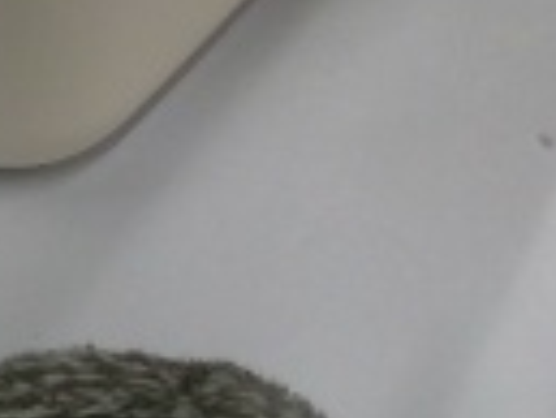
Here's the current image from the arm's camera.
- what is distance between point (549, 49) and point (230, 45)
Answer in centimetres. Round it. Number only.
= 9
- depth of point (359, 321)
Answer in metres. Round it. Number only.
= 0.20
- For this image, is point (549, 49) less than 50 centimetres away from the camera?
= Yes.
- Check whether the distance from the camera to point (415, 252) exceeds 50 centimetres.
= No.
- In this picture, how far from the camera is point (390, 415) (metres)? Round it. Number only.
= 0.19
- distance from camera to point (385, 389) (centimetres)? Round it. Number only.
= 19
